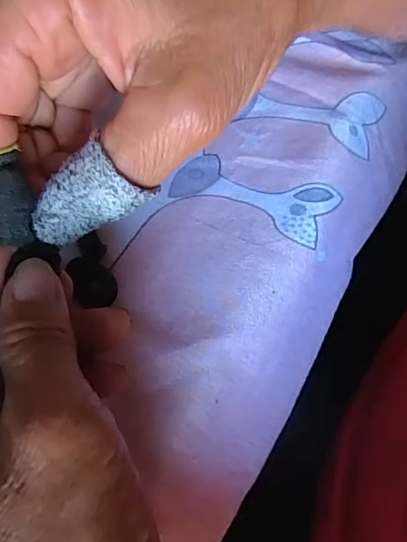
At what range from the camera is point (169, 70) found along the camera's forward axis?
0.141 meters

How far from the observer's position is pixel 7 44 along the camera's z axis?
0.423 feet

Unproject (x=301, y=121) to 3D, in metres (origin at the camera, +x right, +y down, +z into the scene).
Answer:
(0.043, -0.068, 0.242)

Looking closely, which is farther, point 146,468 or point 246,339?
point 246,339

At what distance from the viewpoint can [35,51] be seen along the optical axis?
133 millimetres

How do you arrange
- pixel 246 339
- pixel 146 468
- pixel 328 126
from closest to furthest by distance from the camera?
1. pixel 146 468
2. pixel 246 339
3. pixel 328 126

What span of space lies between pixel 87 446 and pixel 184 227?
0.120m

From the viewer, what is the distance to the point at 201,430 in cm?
18.7

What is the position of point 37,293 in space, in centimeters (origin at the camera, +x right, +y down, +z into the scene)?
(-5.2, 0.7, 14.8)

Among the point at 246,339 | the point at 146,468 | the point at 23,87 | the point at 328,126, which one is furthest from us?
the point at 328,126

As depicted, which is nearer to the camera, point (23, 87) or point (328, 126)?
point (23, 87)

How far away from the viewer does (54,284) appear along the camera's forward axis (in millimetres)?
154

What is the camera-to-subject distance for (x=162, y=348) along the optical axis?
19.1cm

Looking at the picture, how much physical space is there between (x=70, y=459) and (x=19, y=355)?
0.036m

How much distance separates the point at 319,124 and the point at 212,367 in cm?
12.4

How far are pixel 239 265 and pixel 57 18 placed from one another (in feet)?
0.383

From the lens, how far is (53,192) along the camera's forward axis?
0.152 metres

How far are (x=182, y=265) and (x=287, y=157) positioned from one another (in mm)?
71

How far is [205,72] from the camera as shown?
0.464 feet

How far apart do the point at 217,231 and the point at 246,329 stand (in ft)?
0.144

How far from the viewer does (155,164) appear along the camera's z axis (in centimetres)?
14.7

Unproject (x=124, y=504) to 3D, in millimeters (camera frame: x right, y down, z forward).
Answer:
(-19, 54, 111)
